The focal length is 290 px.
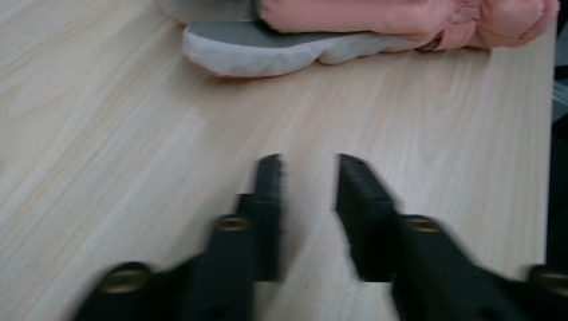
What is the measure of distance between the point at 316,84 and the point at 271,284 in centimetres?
10.5

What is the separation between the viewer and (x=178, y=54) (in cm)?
15.5

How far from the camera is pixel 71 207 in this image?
0.116 metres

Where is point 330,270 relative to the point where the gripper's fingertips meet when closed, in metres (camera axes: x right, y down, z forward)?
(0.010, 0.040, 0.010)

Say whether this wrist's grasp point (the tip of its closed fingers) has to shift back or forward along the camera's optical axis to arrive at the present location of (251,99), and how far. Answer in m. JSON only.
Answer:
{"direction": "forward", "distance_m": 0.037}

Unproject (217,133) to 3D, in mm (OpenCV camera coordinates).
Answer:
(-32, -13, 140)

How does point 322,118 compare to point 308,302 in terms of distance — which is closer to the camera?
point 308,302

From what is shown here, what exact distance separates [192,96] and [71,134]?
2.17 inches

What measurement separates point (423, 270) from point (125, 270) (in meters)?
0.061

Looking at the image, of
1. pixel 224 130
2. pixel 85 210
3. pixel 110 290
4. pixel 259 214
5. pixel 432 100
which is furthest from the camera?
pixel 432 100

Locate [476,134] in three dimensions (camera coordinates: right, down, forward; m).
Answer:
(0.111, -0.015, 0.167)

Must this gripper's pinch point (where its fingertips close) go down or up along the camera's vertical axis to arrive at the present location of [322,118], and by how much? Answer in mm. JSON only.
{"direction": "up", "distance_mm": 30}

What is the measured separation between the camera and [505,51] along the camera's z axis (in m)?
0.202

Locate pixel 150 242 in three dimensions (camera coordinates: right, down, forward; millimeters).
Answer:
(-54, 33, 116)

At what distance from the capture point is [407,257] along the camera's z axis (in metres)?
0.063

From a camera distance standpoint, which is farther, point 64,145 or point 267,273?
point 64,145

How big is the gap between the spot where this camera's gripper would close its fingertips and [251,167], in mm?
34

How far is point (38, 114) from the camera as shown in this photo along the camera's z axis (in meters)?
0.129

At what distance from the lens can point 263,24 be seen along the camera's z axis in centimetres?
14.1

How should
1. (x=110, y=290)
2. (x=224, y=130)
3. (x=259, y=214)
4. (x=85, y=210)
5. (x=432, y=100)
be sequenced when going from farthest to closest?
(x=432, y=100), (x=224, y=130), (x=85, y=210), (x=259, y=214), (x=110, y=290)

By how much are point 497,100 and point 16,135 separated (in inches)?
10.10

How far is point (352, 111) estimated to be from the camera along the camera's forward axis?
0.159 meters

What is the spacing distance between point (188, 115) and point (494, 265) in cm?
16.3

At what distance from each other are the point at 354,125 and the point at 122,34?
0.132 meters

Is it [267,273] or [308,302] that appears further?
[308,302]

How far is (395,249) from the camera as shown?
7.1 centimetres

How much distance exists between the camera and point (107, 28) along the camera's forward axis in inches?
6.02
